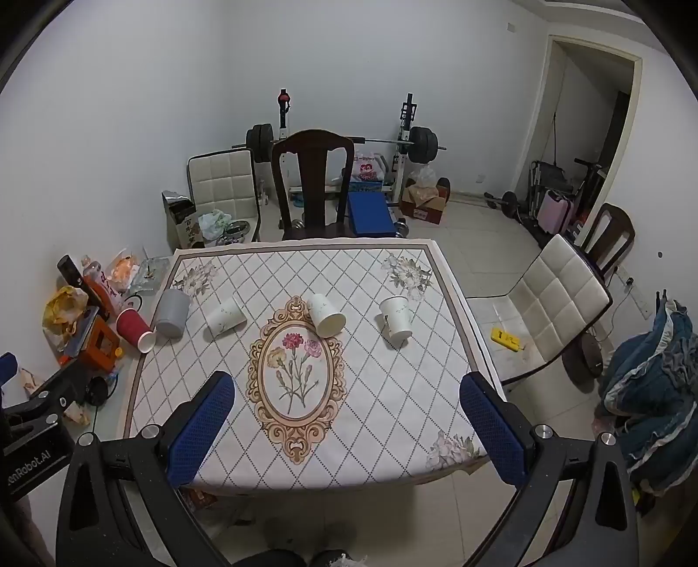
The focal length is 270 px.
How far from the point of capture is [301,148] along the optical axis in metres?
1.180

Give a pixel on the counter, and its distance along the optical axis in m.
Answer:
[393, 393], 0.543 m

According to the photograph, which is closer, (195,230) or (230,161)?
(195,230)

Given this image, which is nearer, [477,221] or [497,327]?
[497,327]

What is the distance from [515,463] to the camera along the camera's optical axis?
0.209 feet

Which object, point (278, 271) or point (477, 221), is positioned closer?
point (278, 271)

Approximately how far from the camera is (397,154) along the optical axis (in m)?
2.119

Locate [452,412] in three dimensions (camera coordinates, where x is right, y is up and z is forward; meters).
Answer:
(0.229, -0.251, 0.513)

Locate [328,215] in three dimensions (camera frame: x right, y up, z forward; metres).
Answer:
(-0.145, 0.635, 2.040)

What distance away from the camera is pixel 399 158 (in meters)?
2.090

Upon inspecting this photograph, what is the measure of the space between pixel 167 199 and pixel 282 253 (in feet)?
2.614

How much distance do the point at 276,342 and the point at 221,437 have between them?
257 millimetres

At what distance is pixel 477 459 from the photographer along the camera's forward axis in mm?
444

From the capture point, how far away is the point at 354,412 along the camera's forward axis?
51.2cm

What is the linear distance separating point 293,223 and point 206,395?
171.1cm

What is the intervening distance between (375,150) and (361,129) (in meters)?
0.251

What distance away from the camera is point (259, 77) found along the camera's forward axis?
5.180 ft

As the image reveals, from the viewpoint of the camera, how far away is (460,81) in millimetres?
1710
